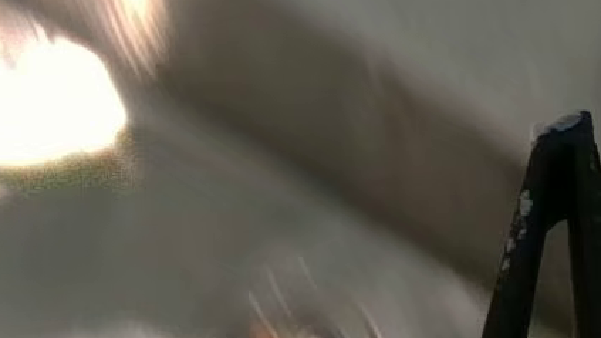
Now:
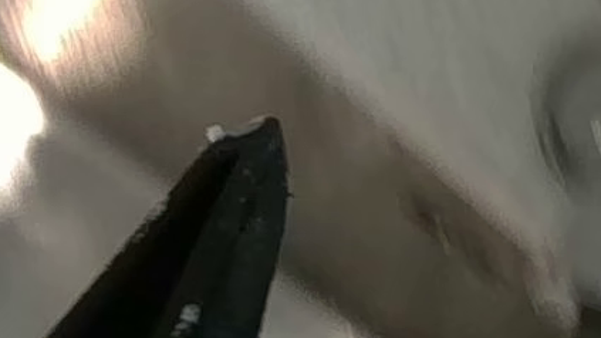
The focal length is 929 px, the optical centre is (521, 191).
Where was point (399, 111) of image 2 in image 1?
[484, 103]
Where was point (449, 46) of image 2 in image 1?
[524, 38]
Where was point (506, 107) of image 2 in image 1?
[580, 87]
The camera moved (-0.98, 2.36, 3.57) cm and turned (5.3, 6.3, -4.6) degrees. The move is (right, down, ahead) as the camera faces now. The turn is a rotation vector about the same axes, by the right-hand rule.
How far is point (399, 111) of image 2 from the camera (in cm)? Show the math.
Match in image 1: (484, 103)
Lens distortion: small
Without the rotation = (484, 103) rotated by (-5.3, -6.3, 4.6) degrees = (385, 182)
Disparity in y = 182 - 111 = 71 px
Pixels from centre = 182 - 191 = -9 px
Depth = (focal length * move down - pixels from centre * move ahead) / disparity = (929 * 2.36 - (-9) * 3.57) / 71 = (2192.44 - (-32.13)) / 71 = 2224.57 / 71 = 31.3 cm
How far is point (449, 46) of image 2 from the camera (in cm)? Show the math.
Match in image 1: (524, 38)
Lens distortion: small
Without the rotation = (524, 38) rotated by (-5.3, -6.3, 4.6) degrees = (431, 121)
Disparity in y = 121 - 46 = 75 px
Pixels from centre = 121 - 191 = -70 px
Depth = (focal length * move down - pixels from centre * move ahead) / disparity = (929 * 2.36 - (-70) * 3.57) / 75 = (2192.44 - (-249.9)) / 75 = 2442.34 / 75 = 32.6 cm
